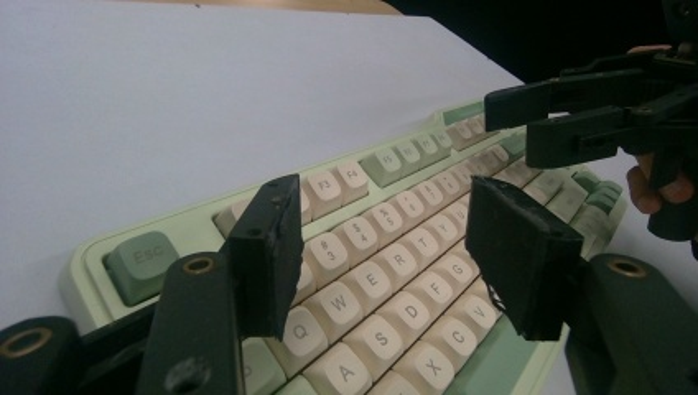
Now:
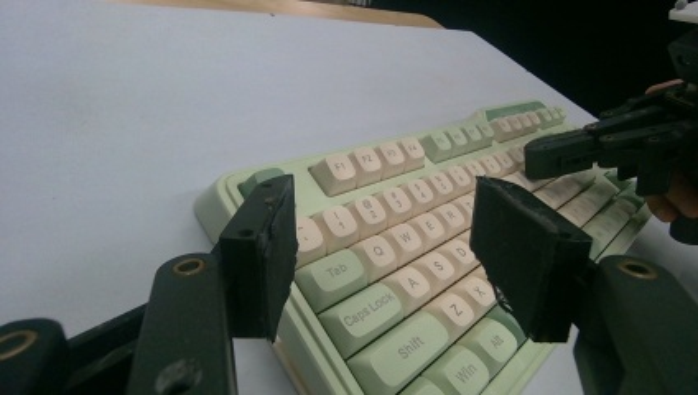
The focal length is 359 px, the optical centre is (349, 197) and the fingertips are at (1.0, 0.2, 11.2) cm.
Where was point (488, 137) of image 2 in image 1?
[445, 147]
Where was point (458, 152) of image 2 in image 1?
[413, 169]
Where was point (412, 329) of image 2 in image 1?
out of view
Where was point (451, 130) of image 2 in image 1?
[401, 145]
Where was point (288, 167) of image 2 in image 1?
[180, 218]
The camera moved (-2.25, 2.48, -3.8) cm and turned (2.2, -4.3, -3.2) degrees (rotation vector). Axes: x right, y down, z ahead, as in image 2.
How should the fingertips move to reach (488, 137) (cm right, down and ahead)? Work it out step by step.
In image 1: (445, 147)
Lens distortion: small
With the camera's turn undone = (445, 147) rotated by (-2.2, 4.3, 3.2) degrees = (476, 166)
Disparity in y = 166 - 137 = 29 px
Pixels from centre = 166 - 197 = -31 px
Depth = (focal length · move down - pixels from centre · move ahead) / disparity = (359 · 2.48 - (-31) · (-3.8)) / 29 = (890.32 - 117.8) / 29 = 772.52 / 29 = 26.6 cm
Right of the camera = (x - centre x) · depth / focal length = (488 - 349) · 26.6 / 359 = 10.3 cm
Down from the camera = (y - centre y) · depth / focal length = (137 - 197) · 26.6 / 359 = -4.4 cm
Offset = (right, down, depth) - fingertips = (10.3, -4.4, 26.6) - (1.0, 0.2, 11.2) = (9.3, -4.6, 15.4) cm
Between the fingers? no
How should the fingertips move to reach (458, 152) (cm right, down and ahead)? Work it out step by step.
In image 1: (413, 169)
Lens distortion: small
With the camera's turn undone = (413, 169) rotated by (-2.2, 4.3, 3.2) degrees = (442, 187)
Disparity in y = 187 - 152 = 35 px
Pixels from centre = 187 - 197 = -10 px
Depth = (focal length · move down - pixels from centre · move ahead) / disparity = (359 · 2.48 - (-10) · (-3.8)) / 35 = (890.32 - 38) / 35 = 852.32 / 35 = 24.4 cm
Right of the camera = (x - centre x) · depth / focal length = (458 - 349) · 24.4 / 359 = 7.4 cm
Down from the camera = (y - centre y) · depth / focal length = (152 - 197) · 24.4 / 359 = -3.1 cm
Offset = (right, down, depth) - fingertips = (7.4, -3.1, 24.4) - (1.0, 0.2, 11.2) = (6.4, -3.3, 13.2) cm
Between the fingers? no
